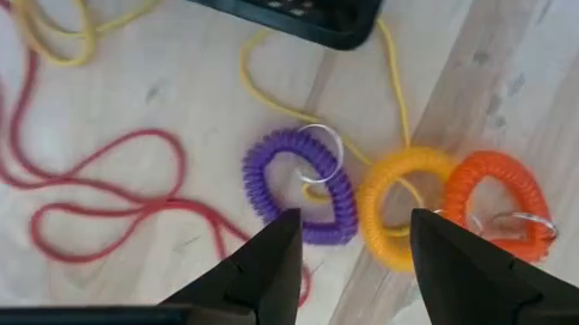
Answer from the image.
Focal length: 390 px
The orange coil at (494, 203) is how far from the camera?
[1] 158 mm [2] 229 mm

1

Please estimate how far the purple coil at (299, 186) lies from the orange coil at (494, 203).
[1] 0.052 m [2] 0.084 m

2

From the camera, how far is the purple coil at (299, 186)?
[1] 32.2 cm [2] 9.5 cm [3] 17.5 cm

3

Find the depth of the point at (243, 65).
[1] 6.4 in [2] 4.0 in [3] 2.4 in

1

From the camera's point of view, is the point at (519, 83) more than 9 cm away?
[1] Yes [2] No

1

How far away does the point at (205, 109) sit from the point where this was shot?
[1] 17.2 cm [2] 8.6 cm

1

